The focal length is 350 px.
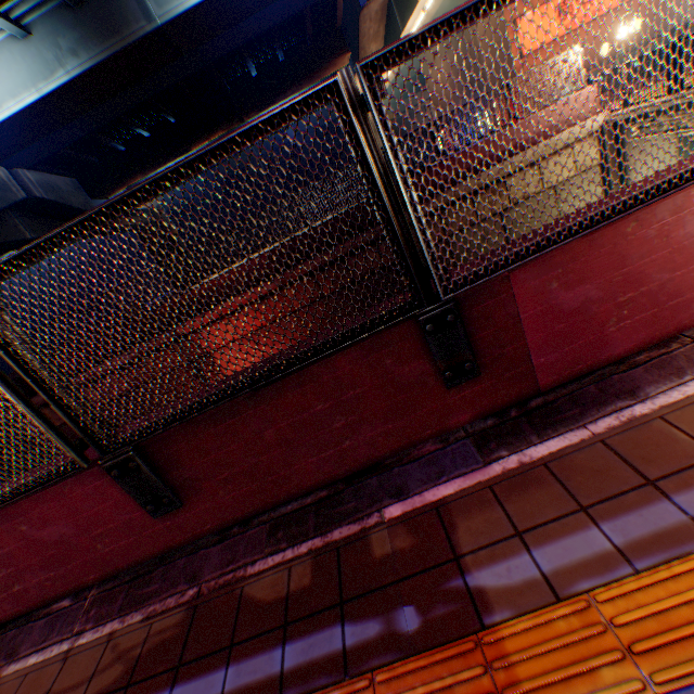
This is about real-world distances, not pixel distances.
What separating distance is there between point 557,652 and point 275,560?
64.5 inches

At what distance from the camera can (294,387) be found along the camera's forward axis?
2312mm

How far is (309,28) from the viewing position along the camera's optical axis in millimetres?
17719

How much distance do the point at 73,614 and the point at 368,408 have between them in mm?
2810

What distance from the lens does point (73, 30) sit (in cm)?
982

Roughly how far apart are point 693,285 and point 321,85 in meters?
2.60

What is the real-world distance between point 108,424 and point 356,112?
2.38 meters

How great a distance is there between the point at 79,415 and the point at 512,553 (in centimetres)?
253

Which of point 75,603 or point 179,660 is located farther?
point 75,603

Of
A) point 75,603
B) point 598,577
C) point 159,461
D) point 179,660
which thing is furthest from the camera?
point 75,603

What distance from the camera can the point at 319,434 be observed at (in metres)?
2.47

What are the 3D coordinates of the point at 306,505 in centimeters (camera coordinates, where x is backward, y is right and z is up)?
(-256, -30, -117)

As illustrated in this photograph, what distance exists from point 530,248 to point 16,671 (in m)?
4.47

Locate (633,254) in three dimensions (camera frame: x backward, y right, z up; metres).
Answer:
(-2.15, 1.78, 0.57)

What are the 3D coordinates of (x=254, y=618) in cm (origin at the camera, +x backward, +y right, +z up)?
(-204, -55, -160)

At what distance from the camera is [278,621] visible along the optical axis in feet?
6.44

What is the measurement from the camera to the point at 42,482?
7.36ft

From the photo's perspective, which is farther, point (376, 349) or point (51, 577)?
point (51, 577)

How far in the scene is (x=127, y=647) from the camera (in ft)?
7.39

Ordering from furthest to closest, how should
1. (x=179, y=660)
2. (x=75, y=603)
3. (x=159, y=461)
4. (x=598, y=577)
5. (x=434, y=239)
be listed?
(x=434, y=239)
(x=75, y=603)
(x=159, y=461)
(x=179, y=660)
(x=598, y=577)

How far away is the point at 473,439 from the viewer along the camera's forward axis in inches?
94.7

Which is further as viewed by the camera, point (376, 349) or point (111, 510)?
point (111, 510)

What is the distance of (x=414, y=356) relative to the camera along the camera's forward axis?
2.30 meters
